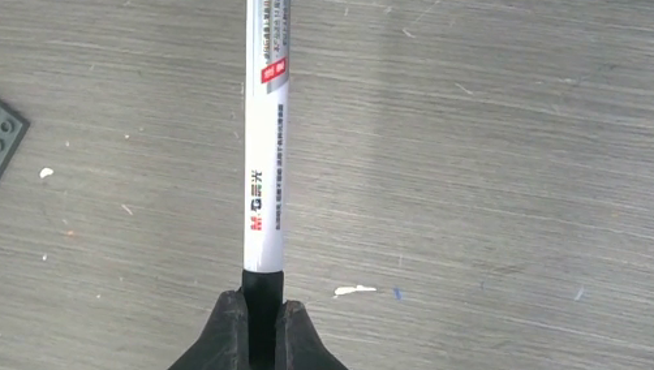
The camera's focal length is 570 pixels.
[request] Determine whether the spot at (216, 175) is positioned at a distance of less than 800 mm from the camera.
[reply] Yes
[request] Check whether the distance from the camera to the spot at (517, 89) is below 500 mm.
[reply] Yes
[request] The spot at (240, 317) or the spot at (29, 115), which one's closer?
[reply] spot at (240, 317)
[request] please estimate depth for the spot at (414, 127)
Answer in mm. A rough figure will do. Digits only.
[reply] 366
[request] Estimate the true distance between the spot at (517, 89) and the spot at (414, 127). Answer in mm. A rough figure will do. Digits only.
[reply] 64
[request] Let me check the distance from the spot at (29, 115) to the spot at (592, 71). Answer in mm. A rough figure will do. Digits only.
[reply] 367
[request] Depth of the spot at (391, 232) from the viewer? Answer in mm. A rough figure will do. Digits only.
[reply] 375
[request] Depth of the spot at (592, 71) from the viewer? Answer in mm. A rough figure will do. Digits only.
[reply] 354
